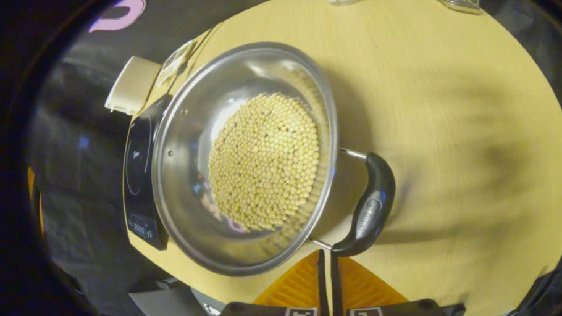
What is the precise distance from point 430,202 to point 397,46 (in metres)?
0.222

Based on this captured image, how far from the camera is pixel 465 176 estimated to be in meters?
0.128

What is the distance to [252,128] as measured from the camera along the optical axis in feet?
0.851

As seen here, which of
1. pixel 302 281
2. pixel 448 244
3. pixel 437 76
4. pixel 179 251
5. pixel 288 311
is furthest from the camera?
pixel 179 251

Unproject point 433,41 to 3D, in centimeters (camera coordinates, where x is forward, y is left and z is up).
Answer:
(16.0, -18.5, 18.8)

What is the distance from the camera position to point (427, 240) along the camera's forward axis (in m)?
0.137

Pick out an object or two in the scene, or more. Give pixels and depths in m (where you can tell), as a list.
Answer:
- pot (244, 157): 0.261 m
- table (454, 132): 0.140 m
- induction cooktop (136, 182)
- handle (369, 210)

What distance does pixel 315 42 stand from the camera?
0.830ft

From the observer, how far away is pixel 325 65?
9.24 inches

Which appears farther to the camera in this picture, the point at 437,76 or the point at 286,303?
the point at 437,76

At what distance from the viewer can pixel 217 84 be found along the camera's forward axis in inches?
9.87

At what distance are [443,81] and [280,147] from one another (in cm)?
21.4

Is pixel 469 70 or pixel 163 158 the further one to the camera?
pixel 163 158

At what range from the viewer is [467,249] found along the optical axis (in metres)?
0.109

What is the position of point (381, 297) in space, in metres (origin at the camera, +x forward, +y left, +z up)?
(0.062, -0.043, -0.075)

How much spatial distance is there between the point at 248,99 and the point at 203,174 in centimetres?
14.7

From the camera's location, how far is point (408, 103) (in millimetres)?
171

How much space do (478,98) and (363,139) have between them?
0.154 meters
